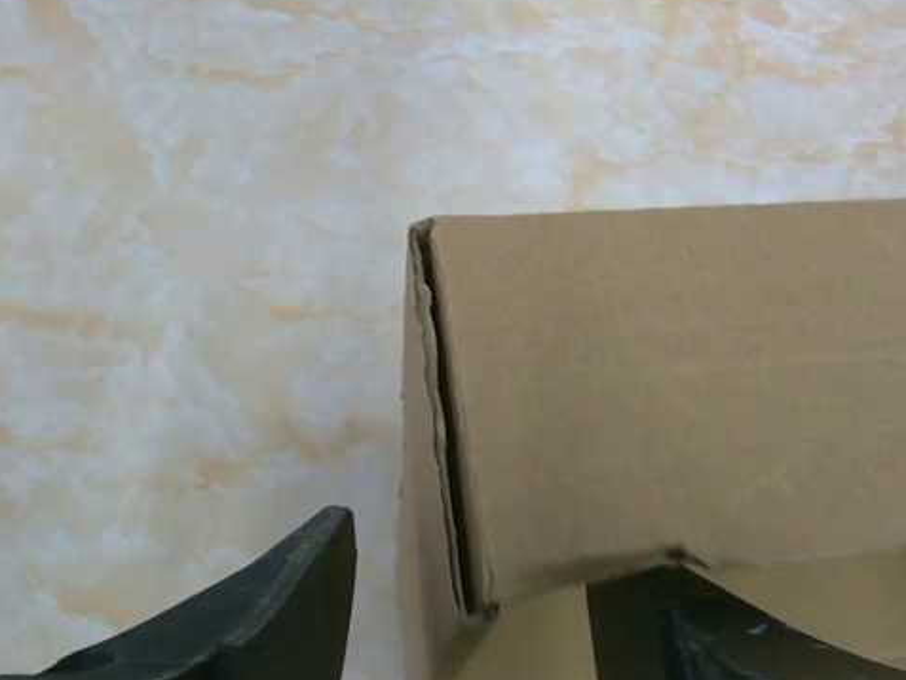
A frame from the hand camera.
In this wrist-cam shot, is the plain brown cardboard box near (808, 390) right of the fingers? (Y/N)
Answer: Y
